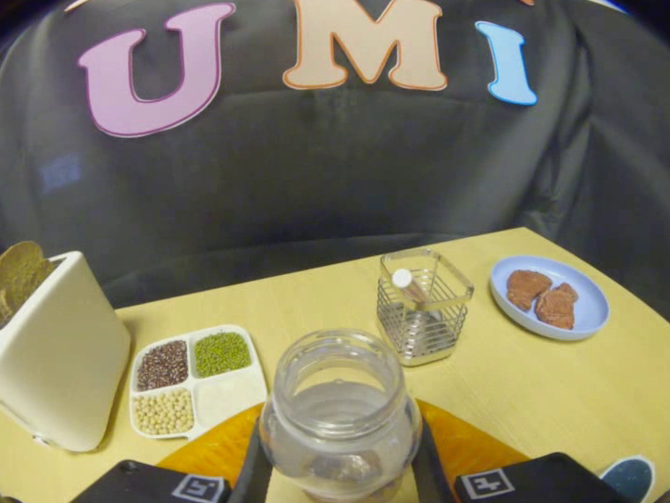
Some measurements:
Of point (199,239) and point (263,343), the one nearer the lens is point (263,343).
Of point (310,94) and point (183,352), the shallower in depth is point (183,352).
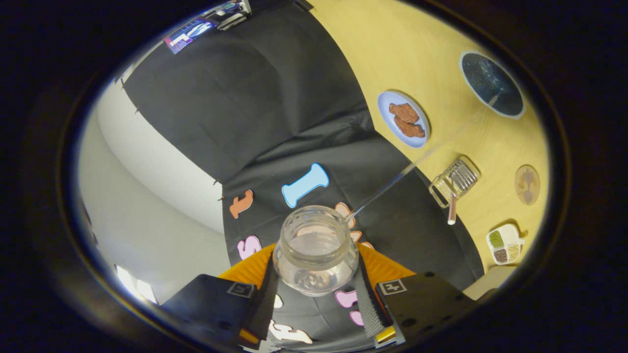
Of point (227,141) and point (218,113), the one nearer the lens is point (218,113).
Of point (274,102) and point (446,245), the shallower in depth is point (446,245).
